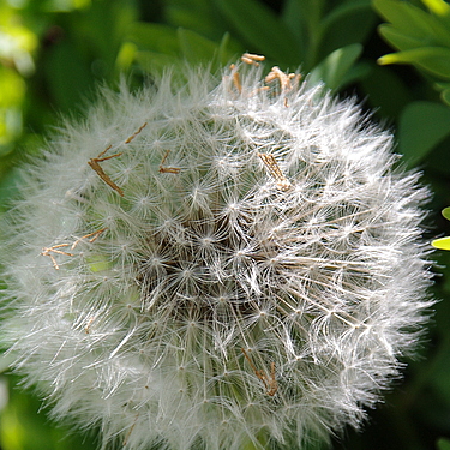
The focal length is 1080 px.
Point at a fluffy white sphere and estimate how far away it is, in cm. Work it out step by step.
Pixel: (213, 267)
Endpoints: (4, 321), (421, 216)
Size in the image = √((421 - 4)² + (321 - 216)²) = 430 px
Real size ≈ 5.0 cm
Distance from the camera = focal length × real size / size in the image = 1080 × 5.0 / 430 = 12.6 cm
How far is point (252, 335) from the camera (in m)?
0.125
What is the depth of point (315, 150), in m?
0.127
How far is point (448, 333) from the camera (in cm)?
15.1
